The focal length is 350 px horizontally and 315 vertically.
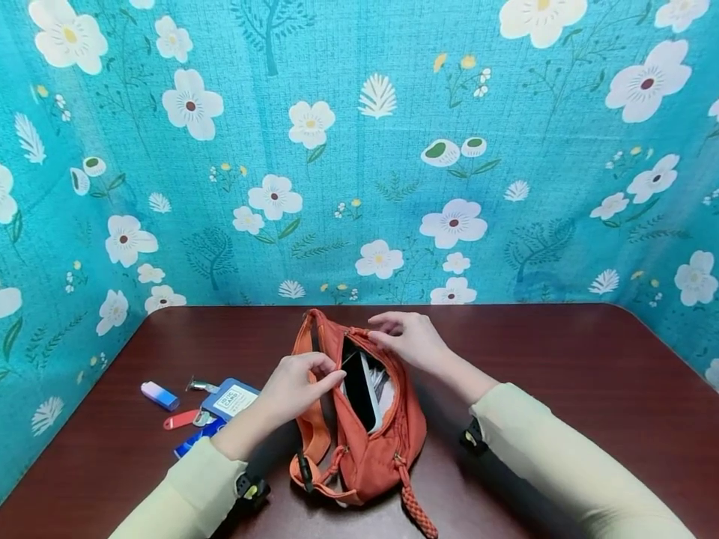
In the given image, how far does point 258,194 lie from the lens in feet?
1.919

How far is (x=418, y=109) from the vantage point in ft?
1.760

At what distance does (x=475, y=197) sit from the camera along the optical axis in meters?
0.630

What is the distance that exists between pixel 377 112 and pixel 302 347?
0.432 m

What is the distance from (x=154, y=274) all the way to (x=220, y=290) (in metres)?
0.135

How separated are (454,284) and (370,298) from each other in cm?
17.7

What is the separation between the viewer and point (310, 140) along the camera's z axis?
0.534 metres

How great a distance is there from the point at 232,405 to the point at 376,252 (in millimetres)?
396

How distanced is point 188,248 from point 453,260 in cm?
52.6

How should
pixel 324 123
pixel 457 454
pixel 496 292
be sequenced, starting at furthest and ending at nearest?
pixel 496 292 → pixel 324 123 → pixel 457 454

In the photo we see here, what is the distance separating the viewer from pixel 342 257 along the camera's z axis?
693mm

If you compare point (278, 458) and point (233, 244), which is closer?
point (278, 458)

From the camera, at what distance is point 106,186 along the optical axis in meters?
0.576

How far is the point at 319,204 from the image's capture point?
1.993 ft

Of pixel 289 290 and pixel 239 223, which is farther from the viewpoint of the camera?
pixel 289 290

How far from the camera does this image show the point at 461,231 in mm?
681

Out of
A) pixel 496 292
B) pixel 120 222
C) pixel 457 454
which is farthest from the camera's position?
pixel 496 292

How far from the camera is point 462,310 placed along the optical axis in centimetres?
77.0

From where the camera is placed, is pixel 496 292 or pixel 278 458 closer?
pixel 278 458

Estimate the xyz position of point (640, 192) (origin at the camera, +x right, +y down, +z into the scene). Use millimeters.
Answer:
(465, -143, 630)

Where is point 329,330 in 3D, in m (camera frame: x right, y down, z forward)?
(-0.048, 0.106, 0.553)

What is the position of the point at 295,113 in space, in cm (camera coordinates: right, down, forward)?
(-9.4, -25.4, 51.3)

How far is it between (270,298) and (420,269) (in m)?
0.324
